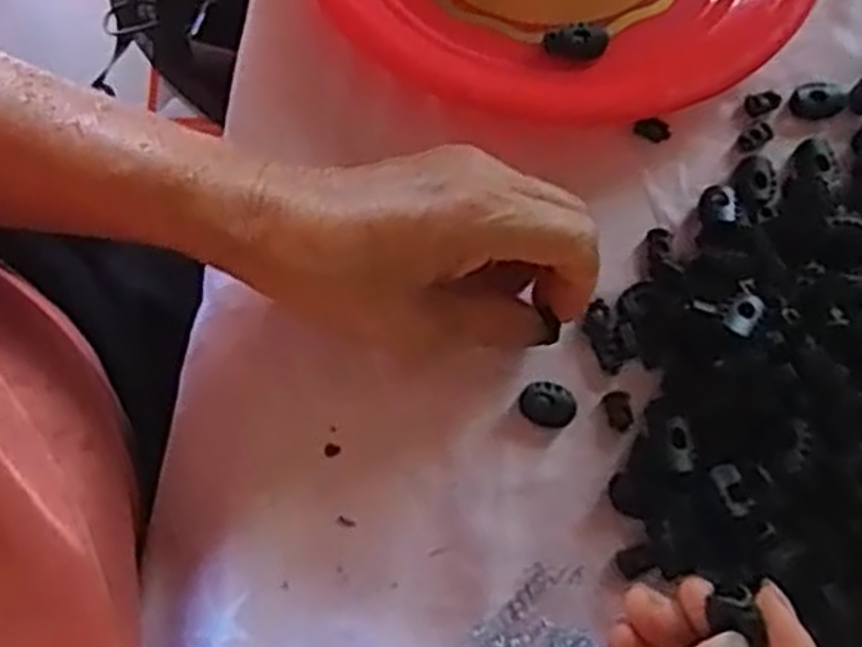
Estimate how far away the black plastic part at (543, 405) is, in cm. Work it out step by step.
Edges: (517, 405), (577, 405)
Physical span ≈ 2.4 cm
Span in the image = 577 − 517 = 60 px
Focal length ≈ 930 px
Depth = focal length × physical span ÷ span in the image = 930 × 2.4 ÷ 60 = 37.2 cm
